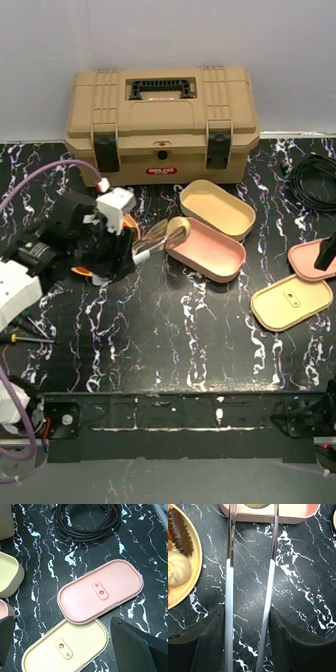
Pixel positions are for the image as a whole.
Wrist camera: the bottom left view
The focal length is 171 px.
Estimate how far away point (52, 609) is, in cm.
39.2
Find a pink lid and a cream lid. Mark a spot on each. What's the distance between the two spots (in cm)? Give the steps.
Pink lid: at (100, 591), depth ~ 37.4 cm
Cream lid: at (66, 659), depth ~ 34.4 cm
Difference across the image ~ 15.8 cm
Depth difference = 37.4 - 34.4 = 3.0 cm
Distance = sqrt(difference across the image**2 + depth difference**2) = sqrt(15.8**2 + 3.0**2) = 16.1 cm
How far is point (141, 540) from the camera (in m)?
0.404
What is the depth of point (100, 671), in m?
0.329
